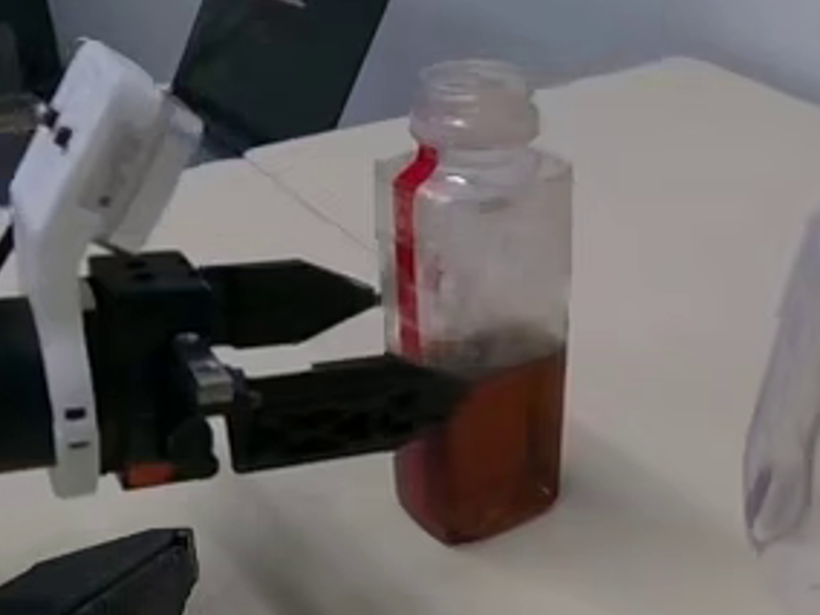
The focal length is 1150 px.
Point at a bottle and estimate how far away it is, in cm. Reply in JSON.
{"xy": [480, 203], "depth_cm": 32.7}
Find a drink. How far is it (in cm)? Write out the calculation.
Position in the image: (480, 477)
Edges: (425, 529), (564, 390)
Size in pixels = √((564 - 425)² + (529 - 390)²) = 197 px
Actual size ≈ 6.7 cm
Distance from the camera = focal length × actual size / size in pixels = 1150 × 6.7 / 197 = 39.1 cm
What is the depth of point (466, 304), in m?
0.34
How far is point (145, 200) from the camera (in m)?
0.30
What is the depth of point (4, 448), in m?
0.31
